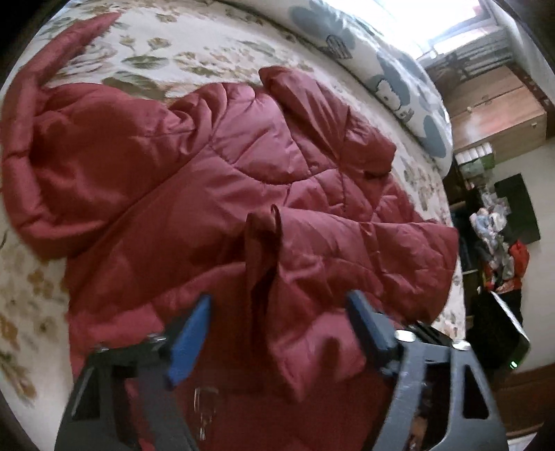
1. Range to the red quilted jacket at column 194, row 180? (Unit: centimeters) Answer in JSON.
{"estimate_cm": 11.6}
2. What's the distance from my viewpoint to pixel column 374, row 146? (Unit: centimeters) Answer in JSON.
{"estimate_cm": 28.4}
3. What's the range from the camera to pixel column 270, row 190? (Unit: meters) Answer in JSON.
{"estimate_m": 0.153}
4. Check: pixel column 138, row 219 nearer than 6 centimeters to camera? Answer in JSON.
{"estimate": false}
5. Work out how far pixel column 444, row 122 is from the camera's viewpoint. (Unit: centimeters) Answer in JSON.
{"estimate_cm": 79.3}
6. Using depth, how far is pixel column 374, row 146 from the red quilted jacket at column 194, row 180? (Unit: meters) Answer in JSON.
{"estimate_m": 0.277}
